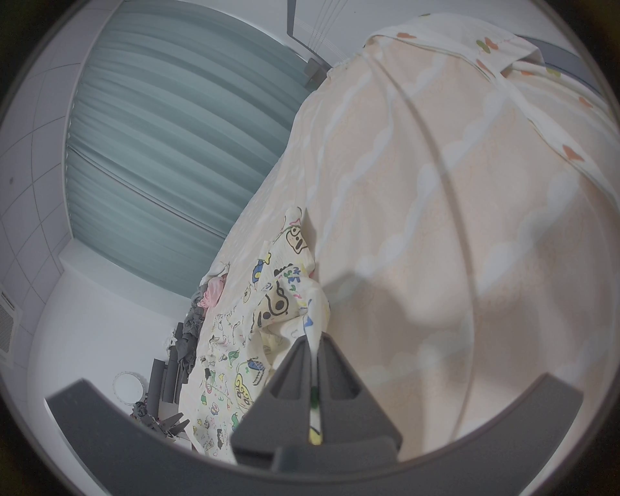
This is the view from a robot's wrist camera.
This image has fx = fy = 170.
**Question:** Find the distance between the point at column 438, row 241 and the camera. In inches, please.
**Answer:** 3.4 inches.

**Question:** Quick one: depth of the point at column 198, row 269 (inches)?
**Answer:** 75.4 inches.

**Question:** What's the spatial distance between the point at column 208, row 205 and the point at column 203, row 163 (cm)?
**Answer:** 40.5 centimeters.

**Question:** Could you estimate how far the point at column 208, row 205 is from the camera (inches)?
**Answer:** 56.1 inches.

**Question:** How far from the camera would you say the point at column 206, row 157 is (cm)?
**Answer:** 114.7 centimeters.

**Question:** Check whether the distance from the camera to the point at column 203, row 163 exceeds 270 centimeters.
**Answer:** No.

